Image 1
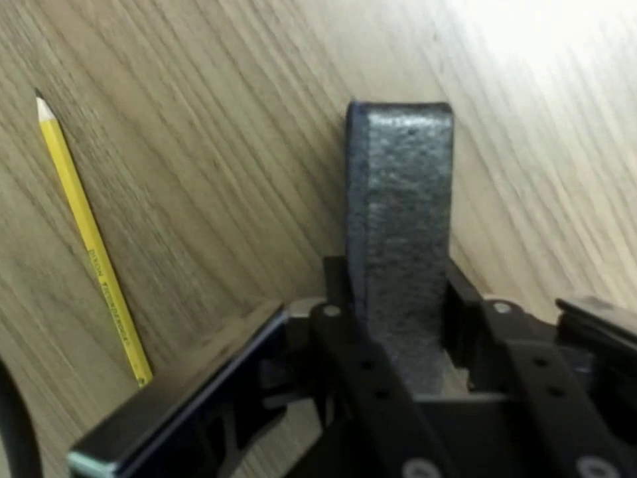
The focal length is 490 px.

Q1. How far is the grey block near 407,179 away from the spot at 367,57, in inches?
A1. approx. 2.7 inches

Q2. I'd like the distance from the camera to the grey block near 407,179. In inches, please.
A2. approx. 5.7 inches

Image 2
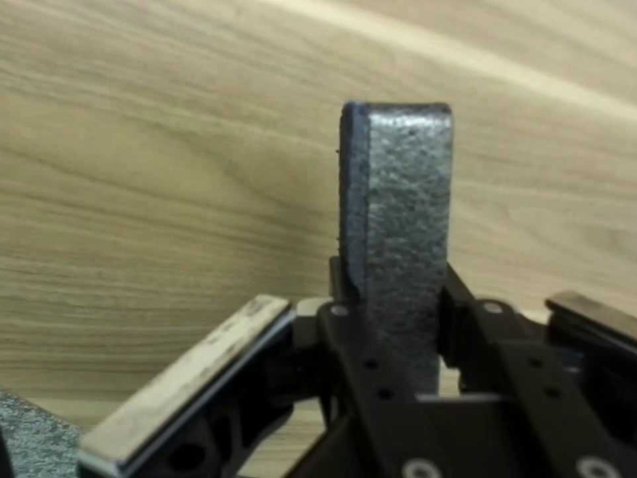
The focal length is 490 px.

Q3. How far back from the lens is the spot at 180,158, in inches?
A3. approx. 10.4 inches

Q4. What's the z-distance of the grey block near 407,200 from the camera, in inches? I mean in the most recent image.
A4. approx. 5.6 inches

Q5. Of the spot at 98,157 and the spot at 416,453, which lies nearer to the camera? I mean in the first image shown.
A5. the spot at 416,453

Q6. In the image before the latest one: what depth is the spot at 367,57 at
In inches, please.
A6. approx. 7.4 inches

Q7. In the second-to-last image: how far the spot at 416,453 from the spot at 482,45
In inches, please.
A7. approx. 6.3 inches

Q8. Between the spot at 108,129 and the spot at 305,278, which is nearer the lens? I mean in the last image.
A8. the spot at 108,129

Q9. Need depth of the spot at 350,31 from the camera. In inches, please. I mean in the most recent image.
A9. approx. 10.4 inches

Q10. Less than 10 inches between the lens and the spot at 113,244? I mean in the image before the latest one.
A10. yes

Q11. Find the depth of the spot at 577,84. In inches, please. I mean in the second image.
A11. approx. 12.5 inches

